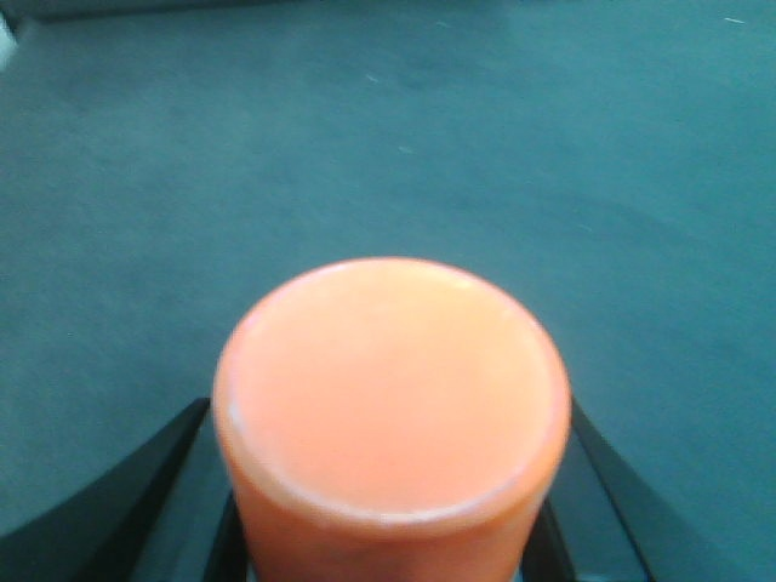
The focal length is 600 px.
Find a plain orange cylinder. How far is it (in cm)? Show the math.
Location: (392, 399)
Edge pixels: (216, 419), (568, 419)
Apparent span = 568 - 216 = 352 px
True span ≈ 4.7 cm
Depth = focal length × true span / apparent span = 600 × 4.7 / 352 = 8.0 cm
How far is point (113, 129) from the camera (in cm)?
58.5
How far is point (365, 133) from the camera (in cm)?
56.2
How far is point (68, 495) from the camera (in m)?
0.329
